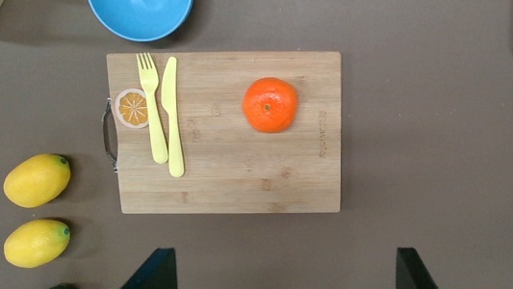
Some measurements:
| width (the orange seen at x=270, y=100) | 7.0 cm |
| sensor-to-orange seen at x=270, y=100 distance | 47.9 cm |
